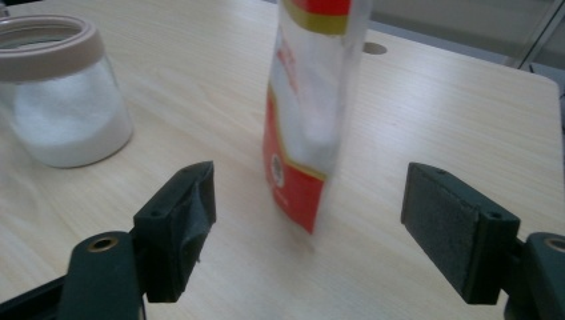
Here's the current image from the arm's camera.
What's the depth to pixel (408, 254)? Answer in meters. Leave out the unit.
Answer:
0.192
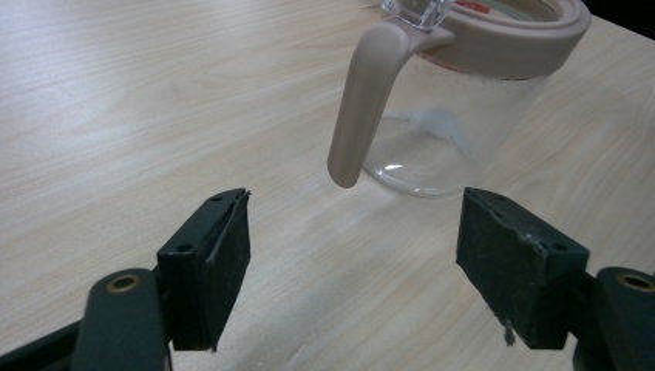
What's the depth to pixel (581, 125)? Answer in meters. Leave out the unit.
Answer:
0.252
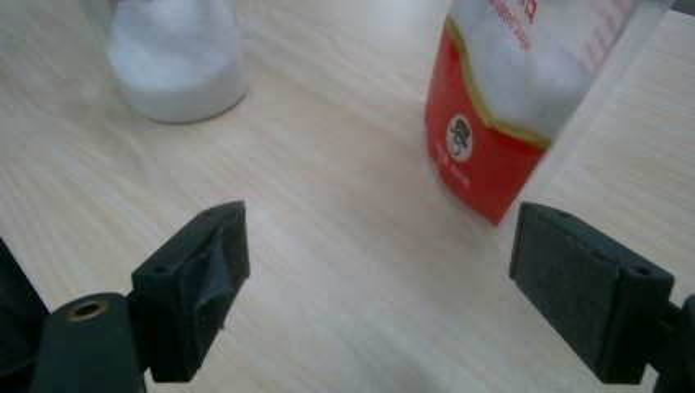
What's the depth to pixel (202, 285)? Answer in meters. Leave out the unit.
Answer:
0.071
